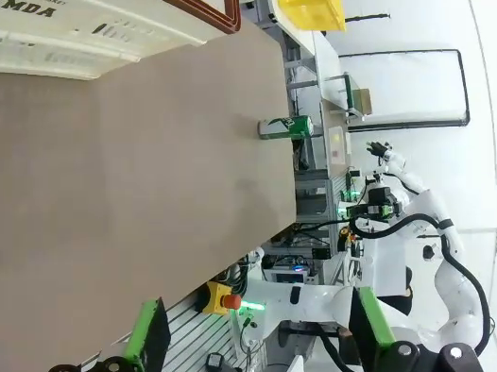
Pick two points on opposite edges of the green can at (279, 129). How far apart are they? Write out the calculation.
Real size ≈ 13.8 cm
Edge pixels: (259, 131), (312, 126)
Size in the image = √((312 - 259)² + (131 - 126)²) = 53 px
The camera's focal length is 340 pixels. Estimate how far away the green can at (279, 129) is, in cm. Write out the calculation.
Distance from the camera = focal length · real size / size in the image = 340 · 13.8 / 53 = 88.5 cm
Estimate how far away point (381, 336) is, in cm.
10.2
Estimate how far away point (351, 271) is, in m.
2.729
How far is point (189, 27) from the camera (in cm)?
26.8
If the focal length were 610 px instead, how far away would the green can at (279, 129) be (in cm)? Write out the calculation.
Distance from the camera = focal length · real size / size in the image = 610 · 13.8 / 53 = 158.8 cm
